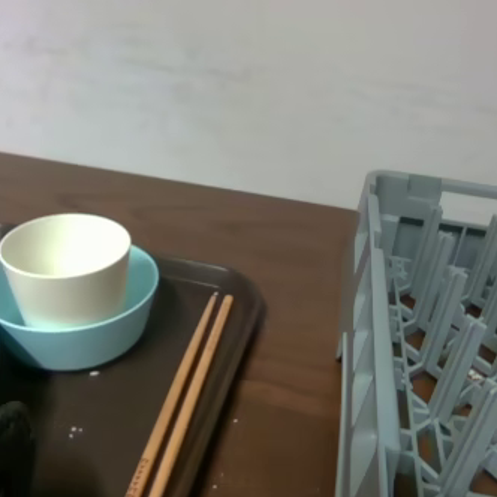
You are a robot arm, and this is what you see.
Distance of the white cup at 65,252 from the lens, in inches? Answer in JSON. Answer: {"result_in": 13.1}
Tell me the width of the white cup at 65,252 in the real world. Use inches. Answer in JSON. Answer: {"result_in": 2.7}
